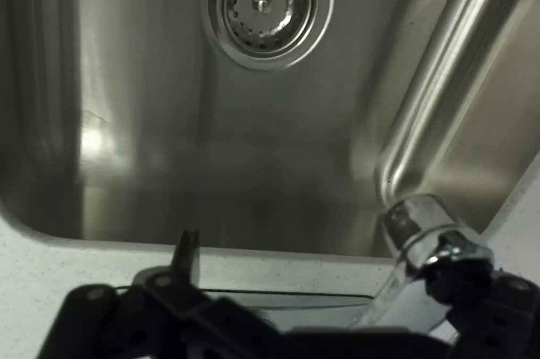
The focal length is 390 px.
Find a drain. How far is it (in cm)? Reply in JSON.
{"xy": [266, 32], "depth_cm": 37.1}
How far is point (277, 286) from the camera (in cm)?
32.5
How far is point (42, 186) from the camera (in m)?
0.314
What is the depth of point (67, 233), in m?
0.287
